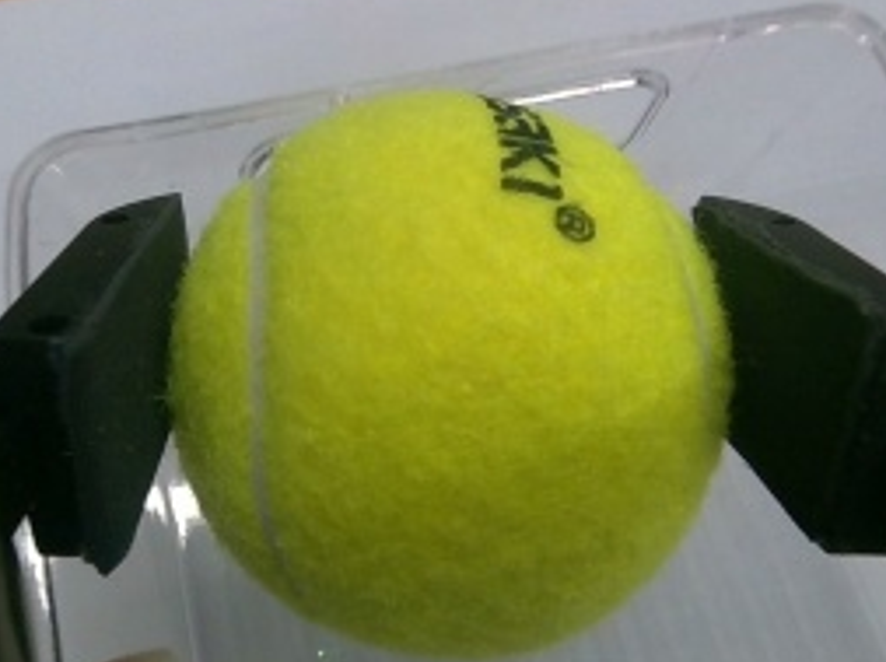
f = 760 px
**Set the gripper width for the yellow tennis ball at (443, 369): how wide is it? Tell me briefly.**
The real-world width of the yellow tennis ball at (443, 369) is close to 6.7cm.

